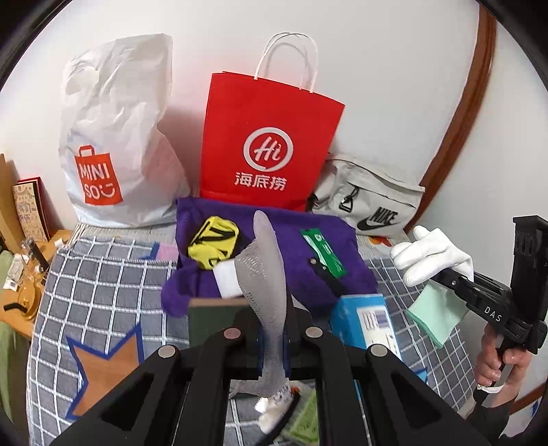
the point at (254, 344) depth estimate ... 7.5 cm
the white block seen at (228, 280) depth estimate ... 27.6 cm
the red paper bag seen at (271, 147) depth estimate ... 33.6 cm
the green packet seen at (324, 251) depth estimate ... 41.8 cm
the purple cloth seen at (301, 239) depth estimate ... 42.8 cm
